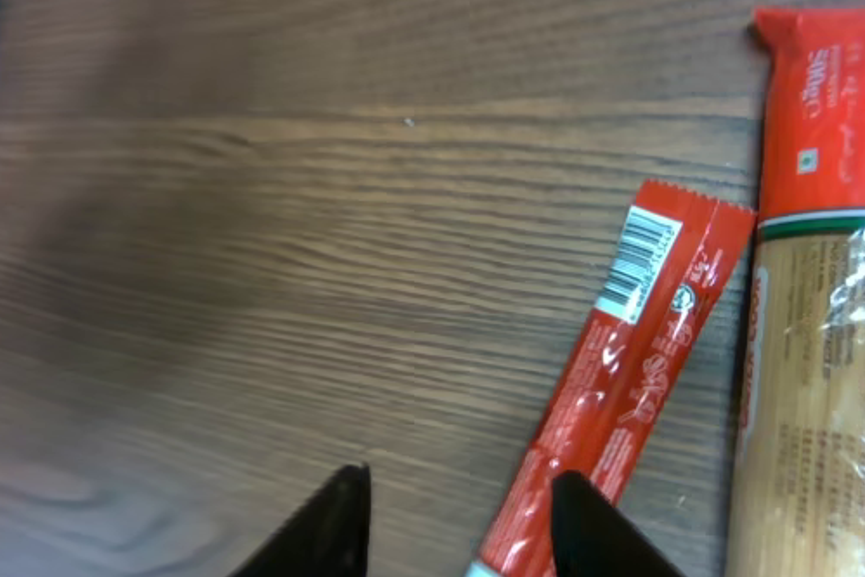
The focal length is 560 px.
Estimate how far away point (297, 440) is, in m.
0.20
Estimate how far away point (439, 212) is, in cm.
19.9
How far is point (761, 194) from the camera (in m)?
0.14
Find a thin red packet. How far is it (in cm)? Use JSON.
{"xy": [687, 231], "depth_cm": 16.0}
